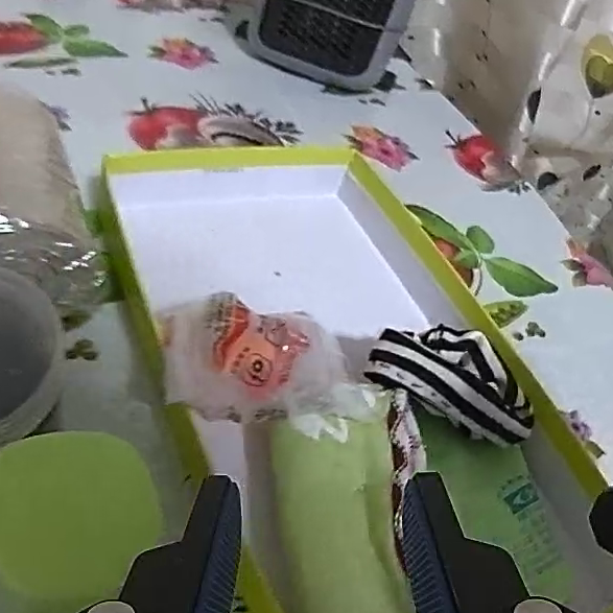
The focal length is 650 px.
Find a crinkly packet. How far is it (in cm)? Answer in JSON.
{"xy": [252, 355], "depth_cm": 23.1}
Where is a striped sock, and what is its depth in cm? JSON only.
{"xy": [450, 376], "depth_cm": 24.4}
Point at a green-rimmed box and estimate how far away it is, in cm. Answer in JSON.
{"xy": [236, 162], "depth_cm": 33.6}
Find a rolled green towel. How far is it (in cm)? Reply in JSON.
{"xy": [335, 538], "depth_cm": 20.0}
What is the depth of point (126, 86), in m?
0.413
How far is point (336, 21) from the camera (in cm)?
45.6
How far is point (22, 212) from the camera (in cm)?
21.2
